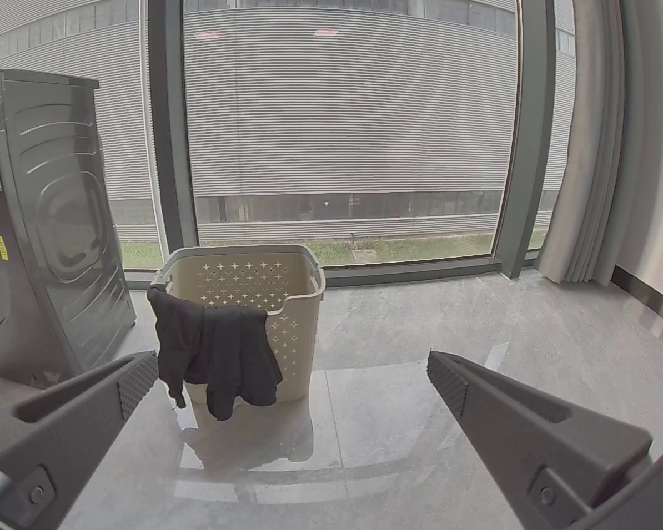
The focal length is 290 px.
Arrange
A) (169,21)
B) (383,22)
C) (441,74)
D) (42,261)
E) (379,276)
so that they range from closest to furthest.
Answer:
(42,261), (169,21), (383,22), (441,74), (379,276)

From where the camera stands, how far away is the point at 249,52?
0.80 m

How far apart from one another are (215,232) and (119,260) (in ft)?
1.36

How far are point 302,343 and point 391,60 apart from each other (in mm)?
1010

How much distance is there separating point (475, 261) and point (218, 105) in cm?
136.2

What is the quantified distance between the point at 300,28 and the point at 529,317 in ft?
4.63

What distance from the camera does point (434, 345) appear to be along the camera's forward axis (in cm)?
97.3

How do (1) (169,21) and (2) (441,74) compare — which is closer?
(1) (169,21)

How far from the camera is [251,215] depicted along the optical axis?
1117 millimetres

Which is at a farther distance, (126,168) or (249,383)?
(126,168)

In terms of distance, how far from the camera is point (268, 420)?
698 mm

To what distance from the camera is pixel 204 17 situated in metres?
0.70

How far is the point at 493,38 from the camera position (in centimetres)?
93.2

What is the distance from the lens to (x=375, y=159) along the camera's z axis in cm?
109.5

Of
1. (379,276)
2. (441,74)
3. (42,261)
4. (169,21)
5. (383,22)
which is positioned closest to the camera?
(42,261)

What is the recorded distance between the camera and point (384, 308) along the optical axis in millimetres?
1152

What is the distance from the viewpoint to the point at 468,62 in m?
0.97

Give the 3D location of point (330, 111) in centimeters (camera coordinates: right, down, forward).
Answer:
(0.8, -55.8, 96.6)

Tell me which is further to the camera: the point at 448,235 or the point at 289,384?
the point at 448,235

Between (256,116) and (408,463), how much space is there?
1133mm

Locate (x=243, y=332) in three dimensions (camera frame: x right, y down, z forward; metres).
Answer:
(-0.168, 0.136, 0.552)

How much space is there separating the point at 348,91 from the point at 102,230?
0.97 meters

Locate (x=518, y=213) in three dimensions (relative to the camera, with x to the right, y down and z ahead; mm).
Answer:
(891, -210, 1255)
